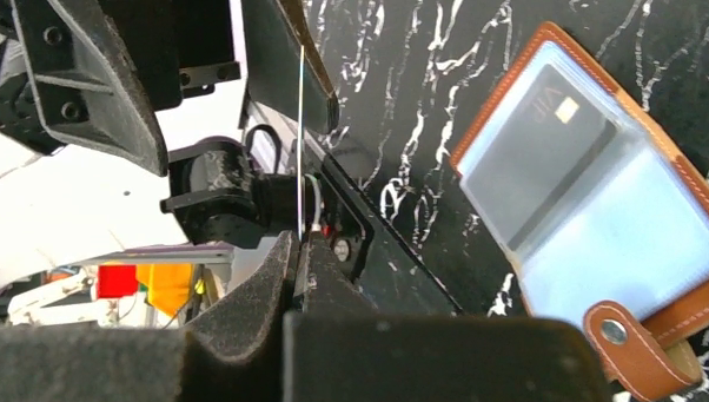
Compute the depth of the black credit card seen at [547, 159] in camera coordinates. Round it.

26 centimeters

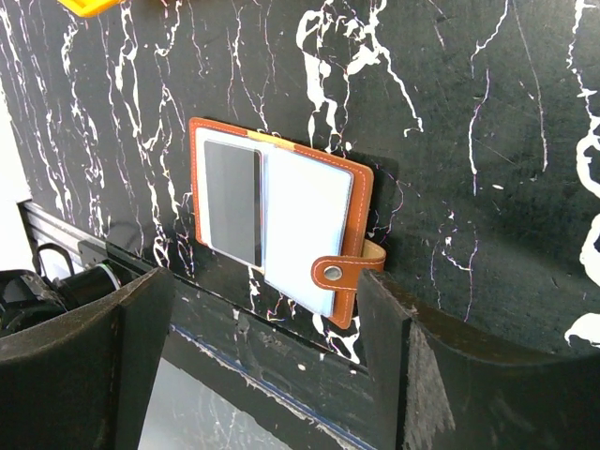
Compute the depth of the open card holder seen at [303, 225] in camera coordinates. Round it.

25 centimeters

